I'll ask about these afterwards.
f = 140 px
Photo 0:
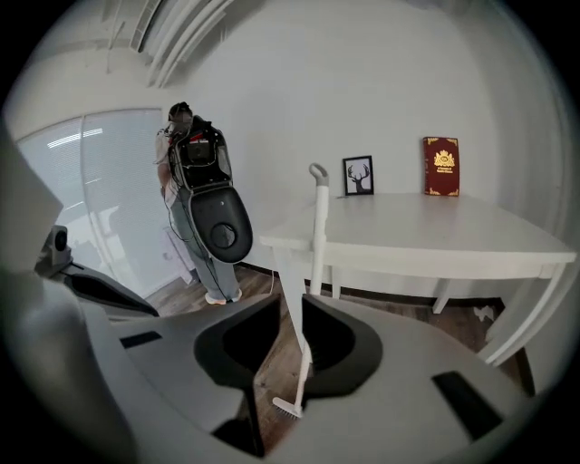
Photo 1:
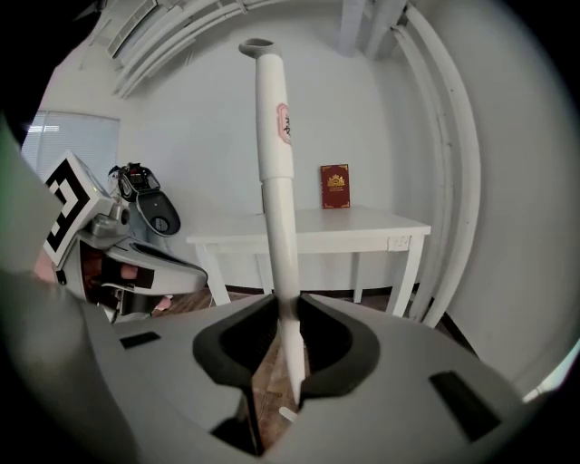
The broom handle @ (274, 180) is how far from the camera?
approximately 9.5 cm

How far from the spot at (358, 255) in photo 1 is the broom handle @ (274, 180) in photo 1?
approximately 96.1 cm

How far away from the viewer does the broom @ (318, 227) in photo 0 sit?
approximately 21.8 cm

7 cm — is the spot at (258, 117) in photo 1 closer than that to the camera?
nope

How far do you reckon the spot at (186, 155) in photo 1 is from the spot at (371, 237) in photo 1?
approximately 151.5 cm

